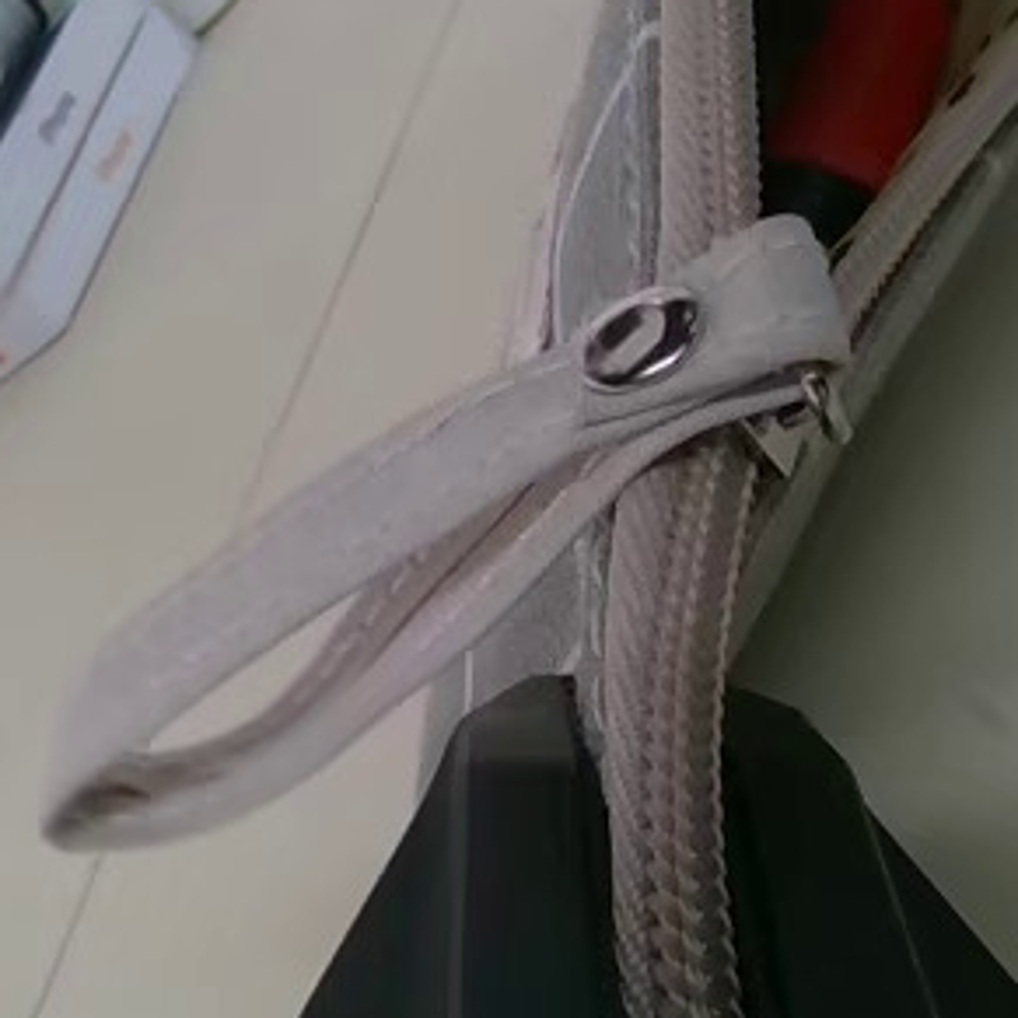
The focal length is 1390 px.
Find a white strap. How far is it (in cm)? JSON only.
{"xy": [442, 522], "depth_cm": 8.6}
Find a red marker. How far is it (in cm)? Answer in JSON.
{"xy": [862, 96], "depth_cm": 12.9}
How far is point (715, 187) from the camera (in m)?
0.09
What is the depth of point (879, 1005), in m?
0.06
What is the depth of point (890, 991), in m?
0.06
